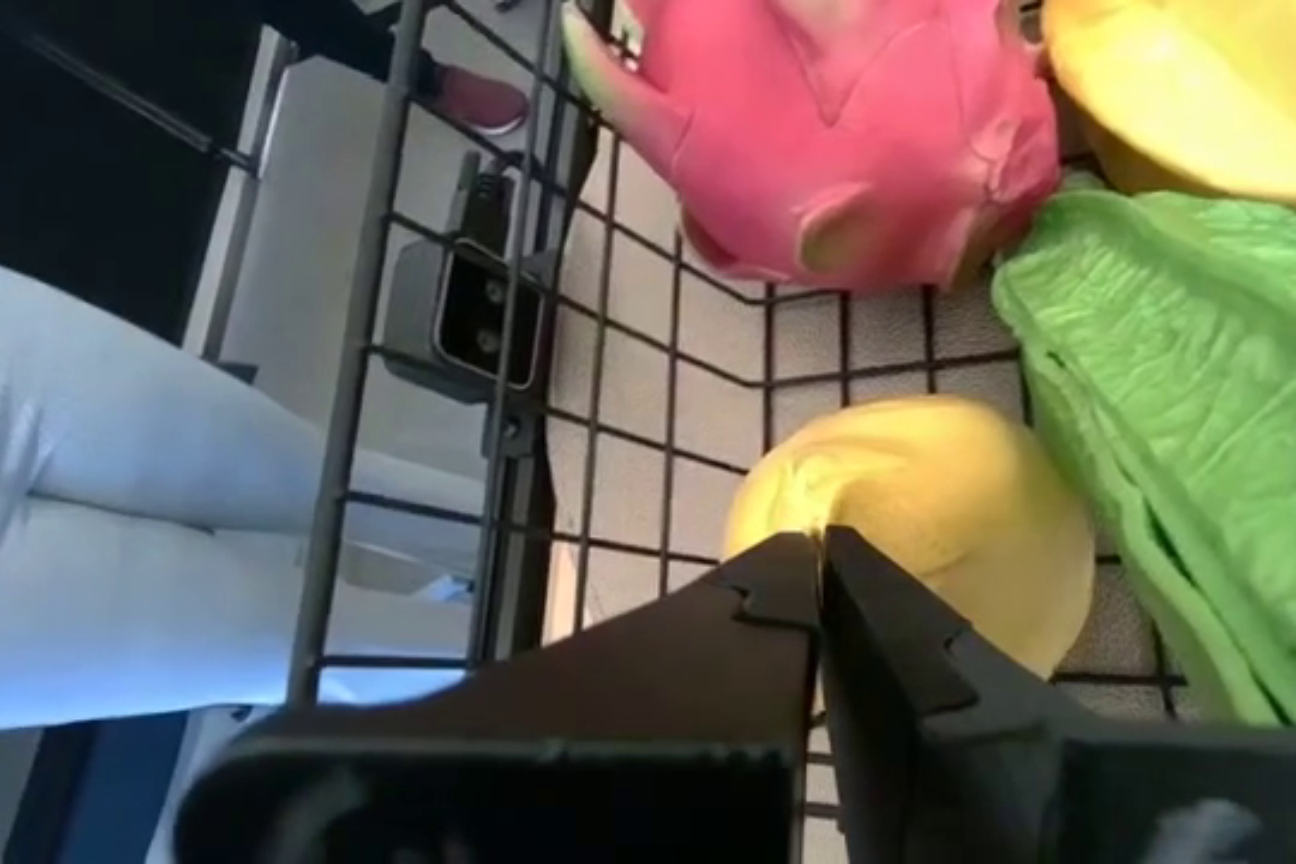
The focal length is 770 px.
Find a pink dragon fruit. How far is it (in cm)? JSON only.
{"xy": [838, 121], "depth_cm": 15.5}
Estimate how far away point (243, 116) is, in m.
2.062
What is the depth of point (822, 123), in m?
0.156
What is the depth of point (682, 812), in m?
0.034
